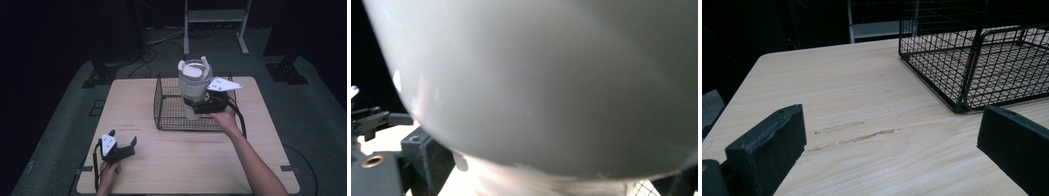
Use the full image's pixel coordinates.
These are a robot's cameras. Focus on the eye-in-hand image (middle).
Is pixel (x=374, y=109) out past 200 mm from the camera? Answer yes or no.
Yes.
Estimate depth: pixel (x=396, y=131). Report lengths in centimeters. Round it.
About 44 cm.
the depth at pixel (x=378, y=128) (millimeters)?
About 323 mm.
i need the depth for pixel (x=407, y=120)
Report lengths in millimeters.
About 346 mm.
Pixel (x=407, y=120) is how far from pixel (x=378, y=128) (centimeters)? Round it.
About 5 cm.
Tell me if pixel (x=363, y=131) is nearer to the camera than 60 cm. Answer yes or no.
Yes.
